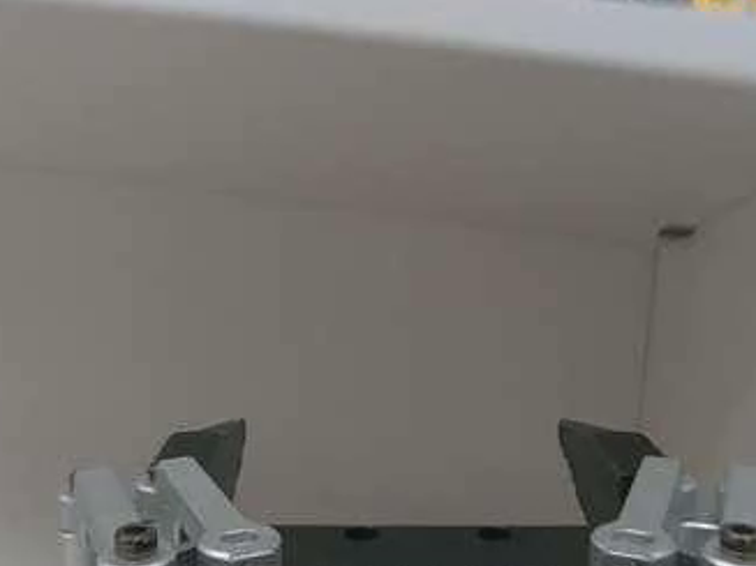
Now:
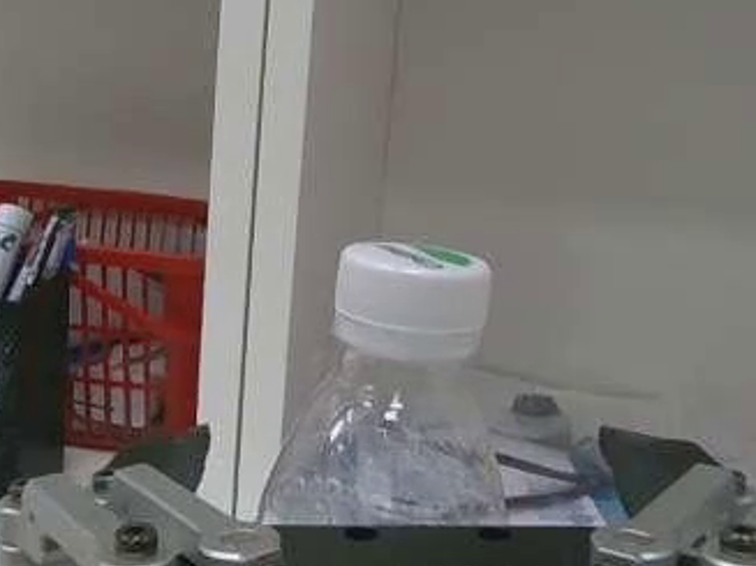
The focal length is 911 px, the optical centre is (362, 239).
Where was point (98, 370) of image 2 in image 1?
out of view
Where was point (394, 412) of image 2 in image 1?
out of view
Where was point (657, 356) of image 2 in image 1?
out of view
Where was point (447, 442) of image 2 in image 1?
out of view
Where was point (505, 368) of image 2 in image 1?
out of view
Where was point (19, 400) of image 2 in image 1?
out of view
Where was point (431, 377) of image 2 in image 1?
out of view
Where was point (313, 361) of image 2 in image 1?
out of view
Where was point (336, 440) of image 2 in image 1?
out of view
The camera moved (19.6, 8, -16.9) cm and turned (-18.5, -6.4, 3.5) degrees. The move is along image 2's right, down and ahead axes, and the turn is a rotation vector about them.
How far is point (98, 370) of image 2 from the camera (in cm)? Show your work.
In image 1: out of view, so can't triangulate
Depth by eye ≈ 47.6 cm
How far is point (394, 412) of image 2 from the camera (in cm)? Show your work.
In image 1: out of view, so can't triangulate
Depth by eye ≈ 18.7 cm
